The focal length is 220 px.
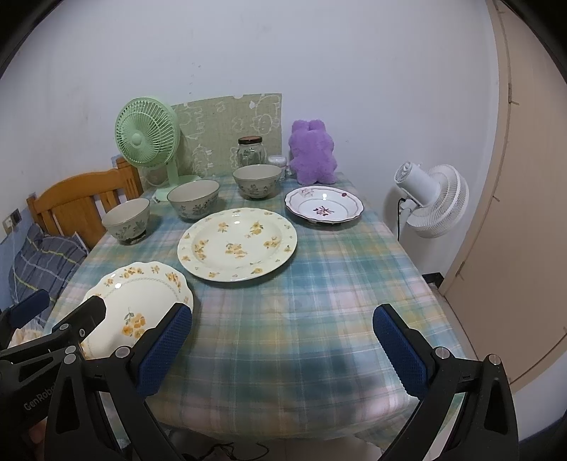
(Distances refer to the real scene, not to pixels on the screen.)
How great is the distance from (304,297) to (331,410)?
6.45 inches

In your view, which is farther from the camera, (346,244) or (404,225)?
(404,225)

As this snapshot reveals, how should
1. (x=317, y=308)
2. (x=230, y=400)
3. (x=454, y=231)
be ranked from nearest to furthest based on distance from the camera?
(x=230, y=400), (x=317, y=308), (x=454, y=231)

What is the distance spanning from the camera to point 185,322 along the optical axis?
97 millimetres

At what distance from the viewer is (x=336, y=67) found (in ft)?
1.73

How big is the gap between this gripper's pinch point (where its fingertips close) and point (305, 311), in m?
0.17

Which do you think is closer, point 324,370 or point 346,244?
point 324,370

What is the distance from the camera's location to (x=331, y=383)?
0.657 feet

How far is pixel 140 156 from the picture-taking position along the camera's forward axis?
1.528ft

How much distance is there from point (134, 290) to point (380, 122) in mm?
860

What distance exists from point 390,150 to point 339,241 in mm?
552

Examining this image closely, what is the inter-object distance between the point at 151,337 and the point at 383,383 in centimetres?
23.9

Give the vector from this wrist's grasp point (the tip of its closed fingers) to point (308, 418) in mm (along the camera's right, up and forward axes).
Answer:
(26, -142, 39)

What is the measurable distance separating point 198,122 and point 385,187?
0.75 m

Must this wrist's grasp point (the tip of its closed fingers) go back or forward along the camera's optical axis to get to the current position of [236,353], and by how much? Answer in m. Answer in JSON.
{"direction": "forward", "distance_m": 0.105}

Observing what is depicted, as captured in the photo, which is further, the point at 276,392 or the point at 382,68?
the point at 382,68

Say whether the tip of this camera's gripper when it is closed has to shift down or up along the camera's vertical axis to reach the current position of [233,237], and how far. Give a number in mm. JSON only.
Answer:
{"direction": "up", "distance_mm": 47}

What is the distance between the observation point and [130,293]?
0.29 meters

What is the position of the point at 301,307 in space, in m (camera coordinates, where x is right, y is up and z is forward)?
(0.027, -0.089, 0.289)

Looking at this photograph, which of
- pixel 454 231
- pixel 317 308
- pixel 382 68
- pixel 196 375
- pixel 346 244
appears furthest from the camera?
pixel 454 231

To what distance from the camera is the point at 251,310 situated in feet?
0.94

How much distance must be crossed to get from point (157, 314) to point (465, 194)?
0.85m

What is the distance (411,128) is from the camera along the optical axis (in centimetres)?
65.0

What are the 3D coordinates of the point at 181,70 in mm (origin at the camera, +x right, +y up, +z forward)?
(-332, 570, 496)

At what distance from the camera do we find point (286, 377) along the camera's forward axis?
0.21m

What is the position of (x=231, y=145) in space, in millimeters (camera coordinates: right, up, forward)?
(-172, 331, 681)

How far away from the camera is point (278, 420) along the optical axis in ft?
0.55
